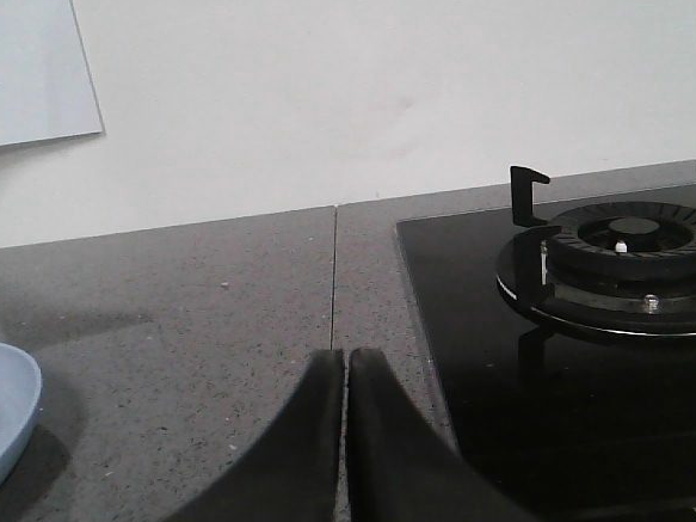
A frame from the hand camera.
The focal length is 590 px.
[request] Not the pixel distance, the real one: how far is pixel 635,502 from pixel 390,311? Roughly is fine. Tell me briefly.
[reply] Approximately 203 mm.
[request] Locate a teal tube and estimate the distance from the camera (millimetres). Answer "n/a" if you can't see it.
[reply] n/a
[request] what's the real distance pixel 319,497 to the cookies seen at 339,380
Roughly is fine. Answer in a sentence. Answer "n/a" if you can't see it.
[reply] n/a
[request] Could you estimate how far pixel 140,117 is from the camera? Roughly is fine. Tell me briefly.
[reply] Roughly 623 mm.
